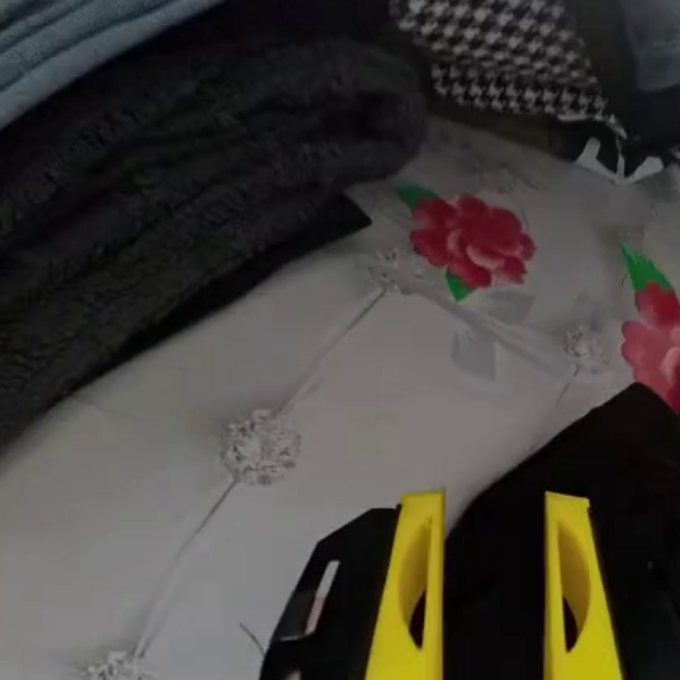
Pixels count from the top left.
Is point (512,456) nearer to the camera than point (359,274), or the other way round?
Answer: point (512,456)
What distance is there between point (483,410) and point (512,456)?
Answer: 2.9cm
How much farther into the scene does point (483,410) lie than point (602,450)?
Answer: 3.2cm
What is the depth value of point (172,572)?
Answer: 17.3cm
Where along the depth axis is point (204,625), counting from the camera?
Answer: 16.3cm
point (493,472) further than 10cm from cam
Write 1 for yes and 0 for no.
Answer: 1
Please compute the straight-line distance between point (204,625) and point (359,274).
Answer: 19.0cm
